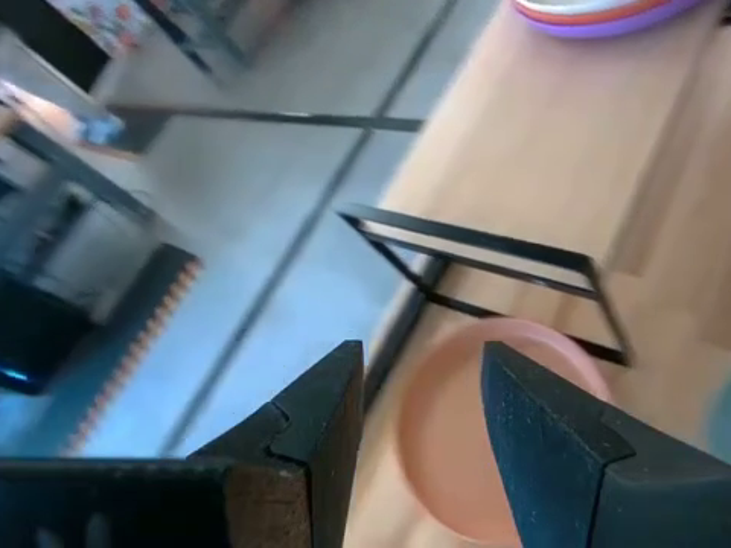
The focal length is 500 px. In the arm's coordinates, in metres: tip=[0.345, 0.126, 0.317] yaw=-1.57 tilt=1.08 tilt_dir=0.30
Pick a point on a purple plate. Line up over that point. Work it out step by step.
Purple plate: pixel (619, 28)
Going straight down, the gripper lands: below the picture
Offset right in the picture: about 0.105 m
Offset up in the picture: about 0.318 m
Picture right, in the arm's axes = (cos(yaw), sin(yaw)) = (cos(-1.57), sin(-1.57)) = (0.001, -1.000)
Picture up, in the arm's axes = (-sin(yaw), cos(yaw)) = (1.000, 0.001)
Move = offset right * picture right + offset up * picture up = 0.105 * (0.001, -1.000) + 0.318 * (1.000, 0.001) = (0.318, -0.105) m
Goal = tip + move = (0.345, 0.126) + (0.318, -0.105) = (0.663, 0.021) m
Distance to move = sqrt(0.318^2 + (-0.105)^2) = 0.335 m
Lined up already (within 0.02 m)? 0.335 >= 0.02, so no
